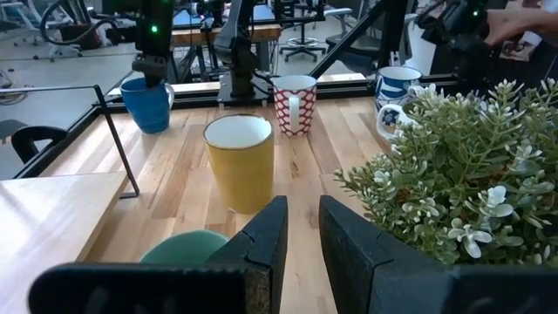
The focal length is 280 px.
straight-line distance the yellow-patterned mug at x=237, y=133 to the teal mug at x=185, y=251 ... 18 cm
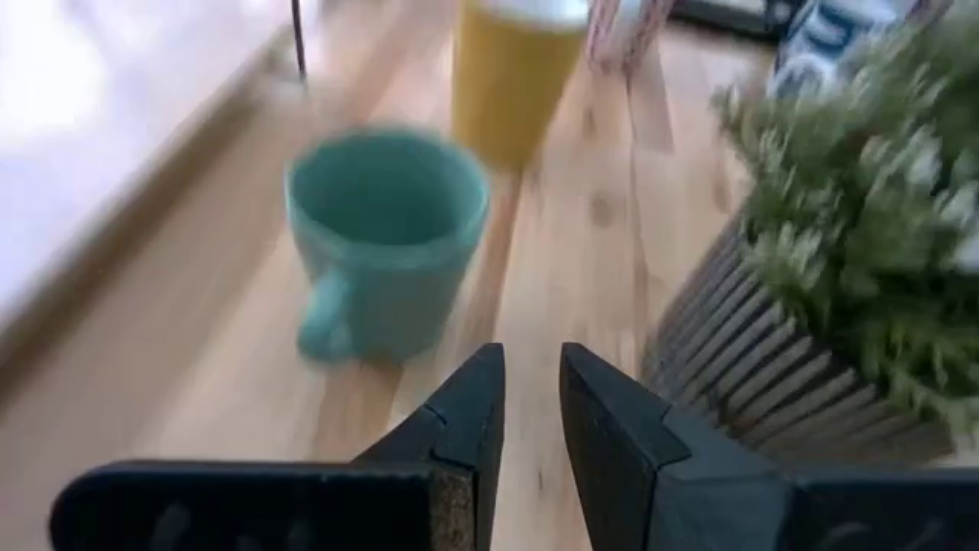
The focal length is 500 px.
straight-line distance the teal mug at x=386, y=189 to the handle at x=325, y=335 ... 10 cm
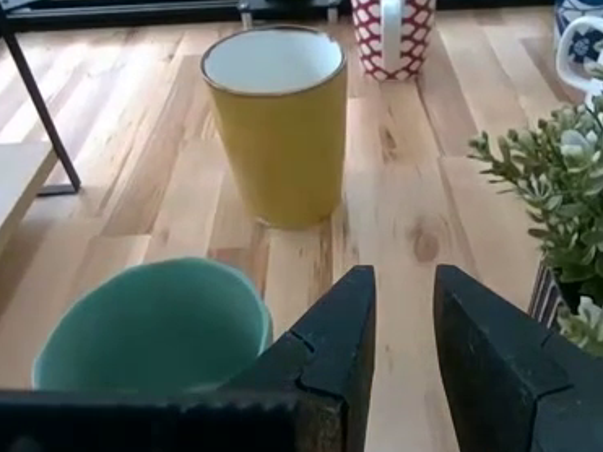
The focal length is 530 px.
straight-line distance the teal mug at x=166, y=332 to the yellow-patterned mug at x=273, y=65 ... 19 cm
